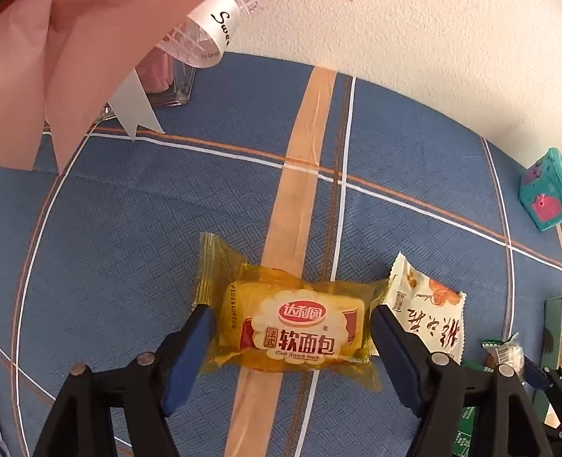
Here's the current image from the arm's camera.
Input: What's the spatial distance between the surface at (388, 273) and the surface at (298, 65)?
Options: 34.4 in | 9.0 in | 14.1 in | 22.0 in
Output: 9.0 in
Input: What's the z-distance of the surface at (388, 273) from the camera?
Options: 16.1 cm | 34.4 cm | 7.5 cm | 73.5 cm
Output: 16.1 cm
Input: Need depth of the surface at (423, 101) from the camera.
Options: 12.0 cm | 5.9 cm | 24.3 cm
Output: 24.3 cm
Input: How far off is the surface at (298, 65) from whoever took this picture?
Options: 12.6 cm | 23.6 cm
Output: 23.6 cm
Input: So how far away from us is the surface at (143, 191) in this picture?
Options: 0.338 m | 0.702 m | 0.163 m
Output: 0.163 m
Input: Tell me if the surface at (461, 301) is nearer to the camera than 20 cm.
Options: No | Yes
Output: Yes
